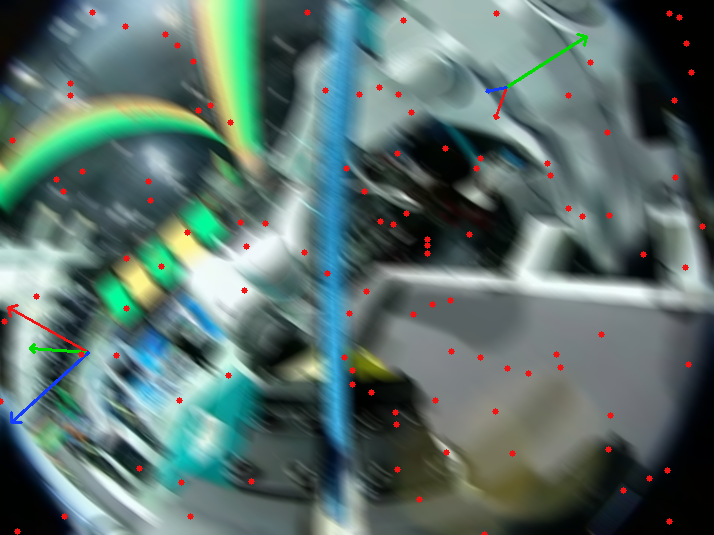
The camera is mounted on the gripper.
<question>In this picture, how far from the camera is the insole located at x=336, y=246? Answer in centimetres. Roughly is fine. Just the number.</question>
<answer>6</answer>
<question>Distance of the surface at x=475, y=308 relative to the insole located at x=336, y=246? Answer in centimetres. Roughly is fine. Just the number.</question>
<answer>46</answer>
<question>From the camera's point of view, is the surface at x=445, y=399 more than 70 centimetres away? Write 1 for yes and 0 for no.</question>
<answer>0</answer>
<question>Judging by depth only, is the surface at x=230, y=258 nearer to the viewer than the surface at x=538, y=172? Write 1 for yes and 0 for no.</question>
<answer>1</answer>
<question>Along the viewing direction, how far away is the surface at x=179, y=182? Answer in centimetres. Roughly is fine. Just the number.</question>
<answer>462</answer>
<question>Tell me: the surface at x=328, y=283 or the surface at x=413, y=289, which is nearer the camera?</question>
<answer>surface at x=328, y=283</answer>
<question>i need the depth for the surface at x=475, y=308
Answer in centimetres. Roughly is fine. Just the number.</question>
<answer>43</answer>
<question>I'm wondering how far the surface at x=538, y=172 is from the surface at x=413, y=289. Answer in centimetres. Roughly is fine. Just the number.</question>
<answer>76</answer>
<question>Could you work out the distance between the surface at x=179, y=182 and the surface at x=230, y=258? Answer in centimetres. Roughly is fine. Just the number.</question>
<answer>628</answer>
